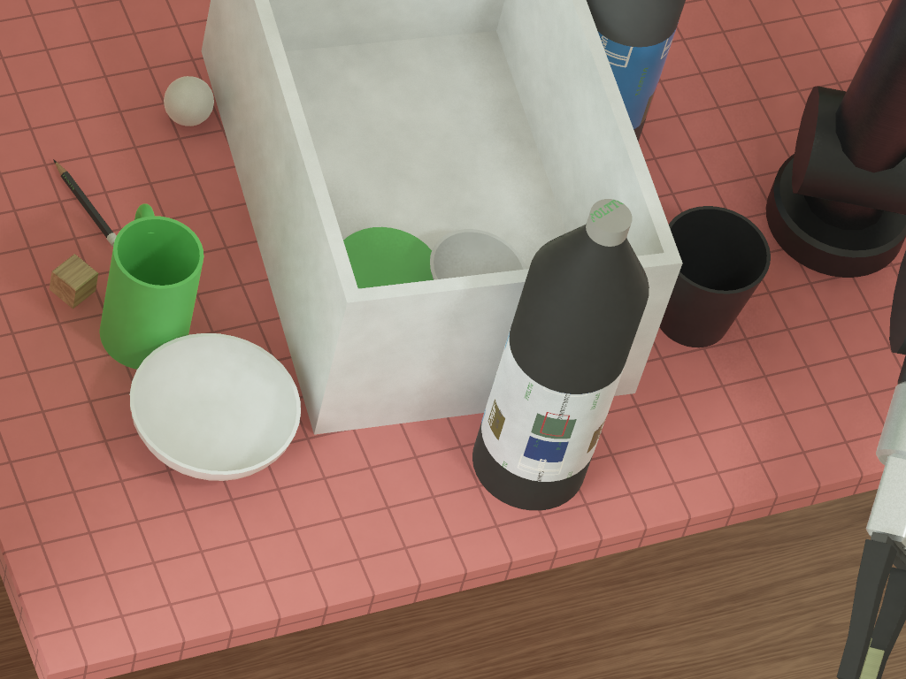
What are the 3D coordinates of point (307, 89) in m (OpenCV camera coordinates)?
(-0.118, -0.202, 3.131)

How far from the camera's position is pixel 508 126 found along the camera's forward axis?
3144 millimetres

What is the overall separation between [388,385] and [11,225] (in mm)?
333

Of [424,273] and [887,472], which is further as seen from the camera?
[424,273]

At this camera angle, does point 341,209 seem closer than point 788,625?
Yes

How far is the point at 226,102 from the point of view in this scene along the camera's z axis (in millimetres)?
3080

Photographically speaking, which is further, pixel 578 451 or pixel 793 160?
pixel 793 160

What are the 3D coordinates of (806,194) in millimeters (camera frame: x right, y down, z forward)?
(279, -115, 3058)

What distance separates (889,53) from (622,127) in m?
0.211

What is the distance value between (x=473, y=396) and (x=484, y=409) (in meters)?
0.024

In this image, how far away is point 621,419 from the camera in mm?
2995

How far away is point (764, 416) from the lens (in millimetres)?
3020

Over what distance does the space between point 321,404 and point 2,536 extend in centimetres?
26.0

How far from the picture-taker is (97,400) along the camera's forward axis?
2921mm

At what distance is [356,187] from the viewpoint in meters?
3.080

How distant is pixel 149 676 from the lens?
3604 mm

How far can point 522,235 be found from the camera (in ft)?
10.108
